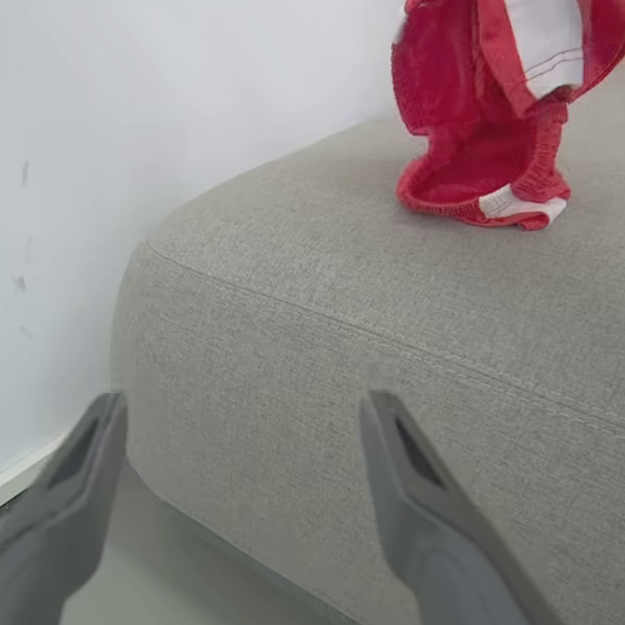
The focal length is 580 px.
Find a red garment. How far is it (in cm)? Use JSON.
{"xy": [495, 85], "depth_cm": 33.2}
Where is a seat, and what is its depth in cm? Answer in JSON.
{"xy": [617, 352], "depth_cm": 29.3}
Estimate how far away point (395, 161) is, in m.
0.47
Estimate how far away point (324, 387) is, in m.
0.35
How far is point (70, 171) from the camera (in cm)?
51.8
